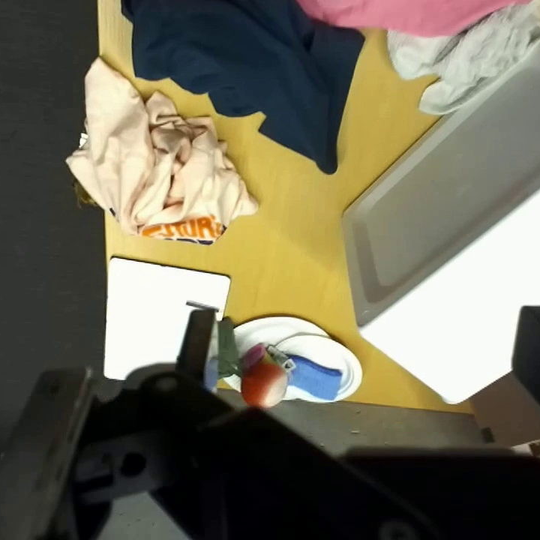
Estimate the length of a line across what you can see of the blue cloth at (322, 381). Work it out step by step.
Physical size: about 10.0 cm
Edges: (292, 370), (339, 388)
Size in the image = sqrt((339 - 292)^2 + (388 - 370)^2) = 50 px
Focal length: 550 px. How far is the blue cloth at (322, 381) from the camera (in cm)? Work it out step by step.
Distance from the camera = focal length * physical size / size in the image = 550 * 10.0 / 50 = 110.0 cm
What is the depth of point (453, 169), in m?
0.626
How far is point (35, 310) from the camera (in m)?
2.064
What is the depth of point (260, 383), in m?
0.959
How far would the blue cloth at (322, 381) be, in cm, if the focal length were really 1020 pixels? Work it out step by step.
Distance from the camera = focal length * physical size / size in the image = 1020 * 10.0 / 50 = 204.0 cm
